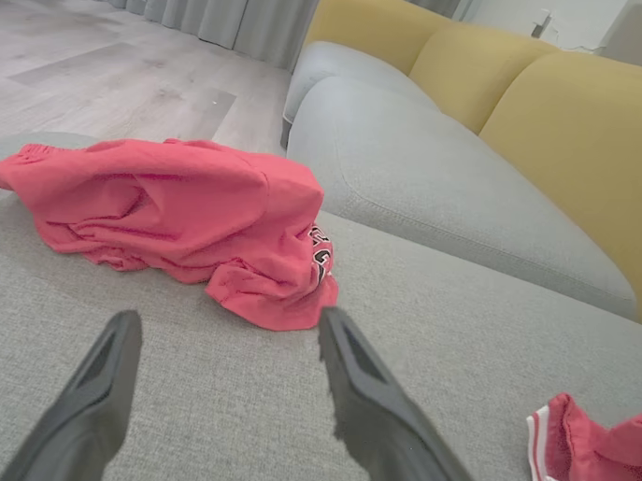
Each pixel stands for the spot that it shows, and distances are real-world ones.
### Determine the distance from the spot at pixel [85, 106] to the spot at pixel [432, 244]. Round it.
Roughly 1.31 metres.

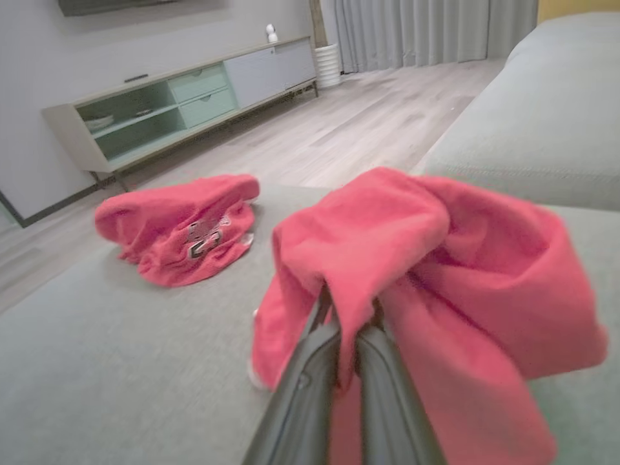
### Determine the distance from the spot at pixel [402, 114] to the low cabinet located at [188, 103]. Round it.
Roughly 1.35 metres.

